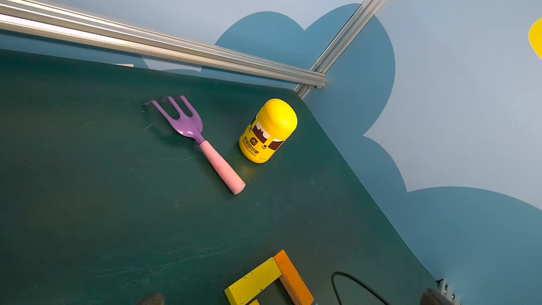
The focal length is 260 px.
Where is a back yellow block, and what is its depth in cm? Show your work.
Pixel: (246, 287)
Opposite edges: (229, 301), (278, 267)
Span in the image = √((278 − 229)² + (301 − 267)²) = 60 px
Physical span ≈ 8.4 cm
Depth = focal length × physical span / span in the image = 260 × 8.4 / 60 = 36.4 cm
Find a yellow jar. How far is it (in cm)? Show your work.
Pixel: (272, 126)
Opposite edges: (246, 157), (288, 105)
Span in the image = √((288 − 246)² + (157 − 105)²) = 67 px
Physical span ≈ 12.3 cm
Depth = focal length × physical span / span in the image = 260 × 12.3 / 67 = 47.7 cm
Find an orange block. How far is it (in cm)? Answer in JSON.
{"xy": [290, 278], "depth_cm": 38.6}
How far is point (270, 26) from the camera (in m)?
0.58
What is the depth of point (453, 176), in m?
0.66
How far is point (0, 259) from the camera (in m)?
0.22
